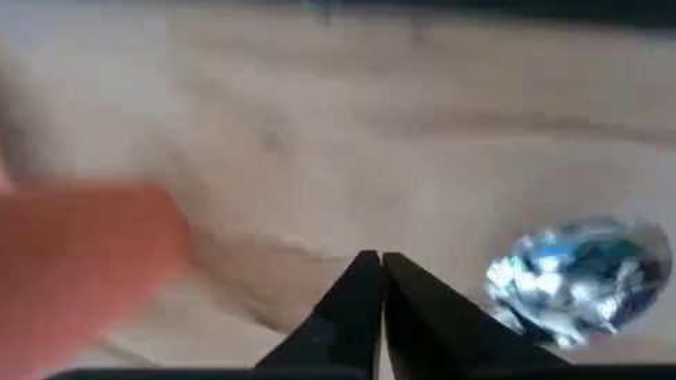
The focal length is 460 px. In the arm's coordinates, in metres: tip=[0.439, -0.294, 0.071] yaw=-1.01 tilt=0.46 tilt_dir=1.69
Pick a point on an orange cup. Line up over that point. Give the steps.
Orange cup: pixel (29, 266)
Spot straight below the gripper: (443, 219)
Offset right in the image ≈ -0.106 m
Offset up in the image ≈ -0.008 m
Image right, in the arm's axes = (cos(yaw), sin(yaw)) = (cos(-1.01), sin(-1.01)) = (0.532, -0.847)
Image up, in the arm's axes = (-sin(yaw), cos(yaw)) = (0.847, 0.532)
Move = offset right × image right + offset up × image up = -0.106 × (0.532, -0.847) + (-0.008) × (0.847, 0.532) = (-0.063, 0.086) m
Target = tip + move = (0.439, -0.294) + (-0.063, 0.086) = (0.376, -0.208) m
Distance to move = √((-0.063)² + 0.086²) = 0.107 m
Lined up to begin with (within 0.02 m)? 0.107 ≥ 0.02, so no
